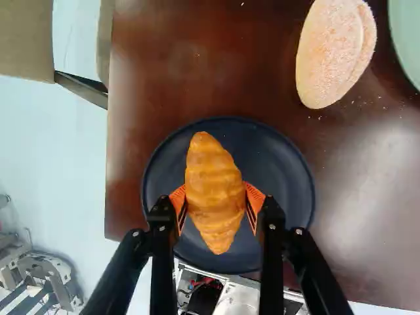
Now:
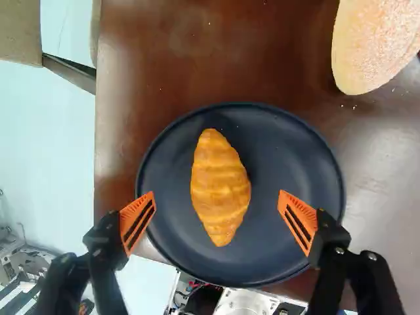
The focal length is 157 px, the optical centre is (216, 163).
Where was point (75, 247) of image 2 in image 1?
[80, 251]
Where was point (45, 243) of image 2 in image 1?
[52, 247]
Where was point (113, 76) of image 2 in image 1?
[122, 97]
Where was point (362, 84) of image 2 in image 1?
[318, 101]
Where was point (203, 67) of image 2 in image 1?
[195, 89]
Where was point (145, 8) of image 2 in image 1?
[147, 43]
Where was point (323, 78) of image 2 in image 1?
[293, 95]
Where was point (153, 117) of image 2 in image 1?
[155, 129]
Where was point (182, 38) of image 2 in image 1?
[178, 66]
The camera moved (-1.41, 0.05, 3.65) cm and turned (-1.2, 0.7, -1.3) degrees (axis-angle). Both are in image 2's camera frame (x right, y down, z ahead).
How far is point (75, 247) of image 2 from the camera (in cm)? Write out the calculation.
Same point in image 1: (80, 251)
Lens distortion: too large to triangulate
Depth ≈ 129.8 cm
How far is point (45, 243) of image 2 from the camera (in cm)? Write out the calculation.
Same point in image 1: (52, 247)
Lens distortion: too large to triangulate
Depth ≈ 133.3 cm
